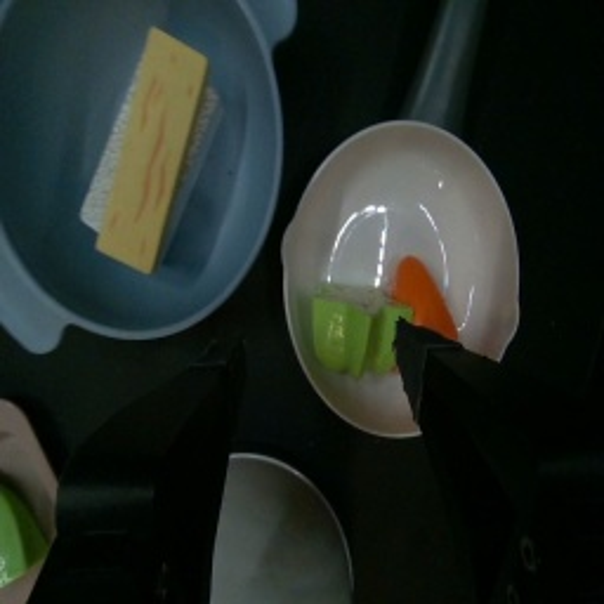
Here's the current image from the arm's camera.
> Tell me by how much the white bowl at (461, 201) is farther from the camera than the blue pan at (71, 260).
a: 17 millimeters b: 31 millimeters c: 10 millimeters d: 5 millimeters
b
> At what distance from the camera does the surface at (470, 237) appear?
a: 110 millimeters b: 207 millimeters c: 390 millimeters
b
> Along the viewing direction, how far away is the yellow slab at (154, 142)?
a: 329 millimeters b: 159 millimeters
b
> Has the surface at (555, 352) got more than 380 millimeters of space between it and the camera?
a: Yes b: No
b
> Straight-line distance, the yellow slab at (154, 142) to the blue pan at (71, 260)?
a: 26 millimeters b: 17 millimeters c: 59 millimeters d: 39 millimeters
c
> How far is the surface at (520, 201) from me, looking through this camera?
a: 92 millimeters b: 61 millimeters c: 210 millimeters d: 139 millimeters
c
